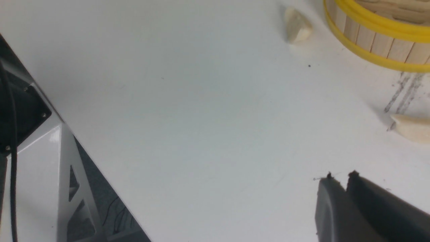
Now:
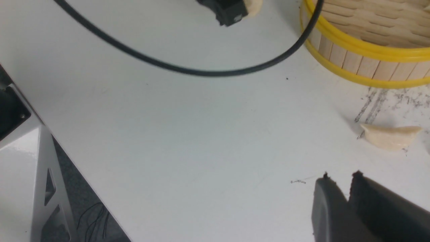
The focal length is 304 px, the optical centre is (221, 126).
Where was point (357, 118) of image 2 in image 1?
[387, 108]
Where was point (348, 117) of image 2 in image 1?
[377, 107]
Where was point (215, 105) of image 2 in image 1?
[232, 98]
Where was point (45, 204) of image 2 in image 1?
[70, 200]
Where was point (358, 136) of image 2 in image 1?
[388, 128]
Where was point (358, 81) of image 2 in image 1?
[389, 66]
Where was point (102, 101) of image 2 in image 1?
[118, 97]
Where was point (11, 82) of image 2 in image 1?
[32, 80]
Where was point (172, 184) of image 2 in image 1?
[188, 182]
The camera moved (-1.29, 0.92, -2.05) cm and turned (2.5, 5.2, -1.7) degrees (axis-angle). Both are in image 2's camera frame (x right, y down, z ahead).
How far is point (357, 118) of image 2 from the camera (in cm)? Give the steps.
Match in image 1: (387, 108)
Lens distortion: small
With the camera's turn undone = (387, 108) rotated by (-2.5, -5.2, 1.7) degrees = (353, 126)
Parallax in y = 126 - 118 = 8 px, too small to triangulate
Estimated depth ≈ 36.7 cm
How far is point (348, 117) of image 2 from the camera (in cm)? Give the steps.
Match in image 1: (377, 107)
Lens distortion: small
With the camera's turn undone = (377, 107) rotated by (-2.5, -5.2, 1.7) degrees = (344, 125)
Parallax in y = 125 - 117 = 8 px, too small to triangulate
Estimated depth ≈ 36.9 cm
